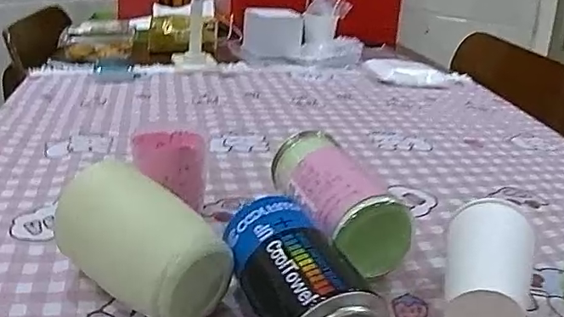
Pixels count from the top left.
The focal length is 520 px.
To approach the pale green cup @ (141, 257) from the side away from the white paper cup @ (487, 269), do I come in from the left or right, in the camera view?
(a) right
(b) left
(b) left
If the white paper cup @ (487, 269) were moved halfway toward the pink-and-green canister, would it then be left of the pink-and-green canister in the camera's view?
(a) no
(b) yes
(a) no
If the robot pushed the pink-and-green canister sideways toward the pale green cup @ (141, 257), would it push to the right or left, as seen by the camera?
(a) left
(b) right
(a) left
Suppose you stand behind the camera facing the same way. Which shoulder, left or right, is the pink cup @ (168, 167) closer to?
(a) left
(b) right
(a) left
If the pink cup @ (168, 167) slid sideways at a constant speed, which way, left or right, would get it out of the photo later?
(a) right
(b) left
(a) right
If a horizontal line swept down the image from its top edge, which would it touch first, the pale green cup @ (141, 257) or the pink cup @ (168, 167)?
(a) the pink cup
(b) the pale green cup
(a) the pink cup
